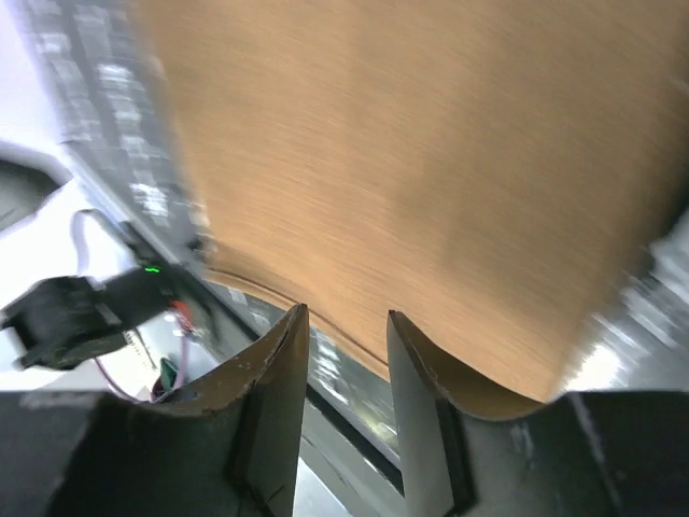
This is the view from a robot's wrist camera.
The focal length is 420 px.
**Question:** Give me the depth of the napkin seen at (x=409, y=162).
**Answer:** 158 mm

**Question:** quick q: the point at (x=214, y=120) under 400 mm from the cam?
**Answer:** yes

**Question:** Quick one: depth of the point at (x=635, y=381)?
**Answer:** 135 mm

